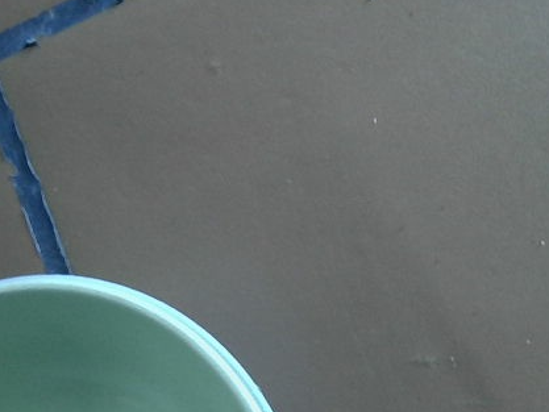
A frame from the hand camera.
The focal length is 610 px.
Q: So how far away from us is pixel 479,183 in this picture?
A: 226 mm.
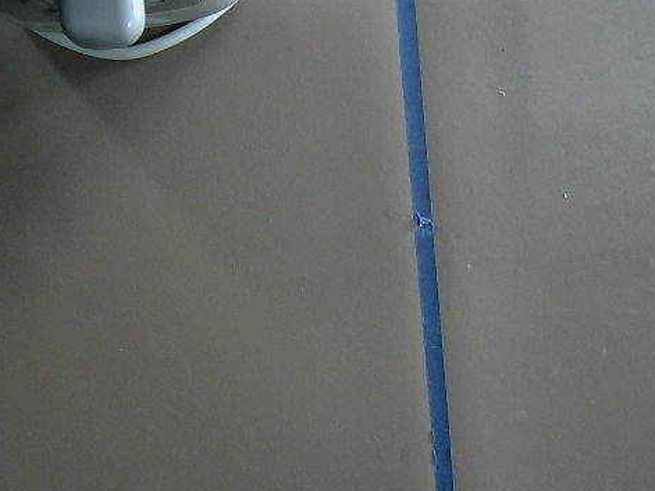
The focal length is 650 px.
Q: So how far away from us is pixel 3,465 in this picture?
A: 362 mm.
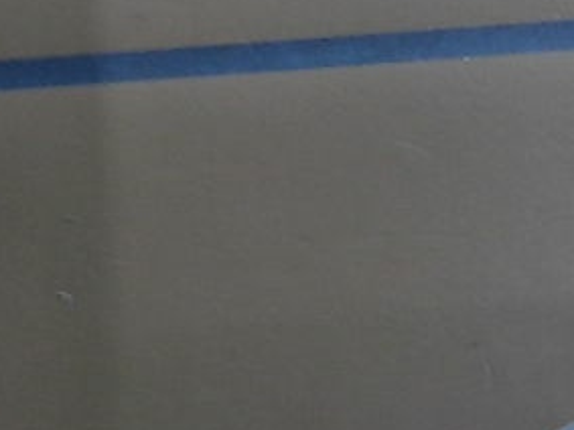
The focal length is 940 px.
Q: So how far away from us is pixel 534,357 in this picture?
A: 287 mm.
